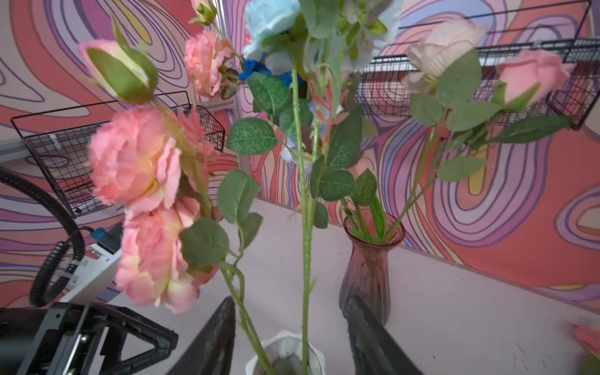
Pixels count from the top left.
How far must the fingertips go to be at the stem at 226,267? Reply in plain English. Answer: From the end effector fingertips to the stem at 226,267 it is 3.1in.
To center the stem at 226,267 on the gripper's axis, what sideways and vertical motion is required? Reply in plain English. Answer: The in-plane displacement from the gripper axis to the stem at 226,267 amounts to 1.8in left and 1.3in down.
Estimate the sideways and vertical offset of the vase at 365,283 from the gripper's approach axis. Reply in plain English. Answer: The sideways and vertical offset from the gripper's axis to the vase at 365,283 is 5.7in right and 9.1in down.
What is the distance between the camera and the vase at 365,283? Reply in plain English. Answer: The photo places the vase at 365,283 at a depth of 15.0in.
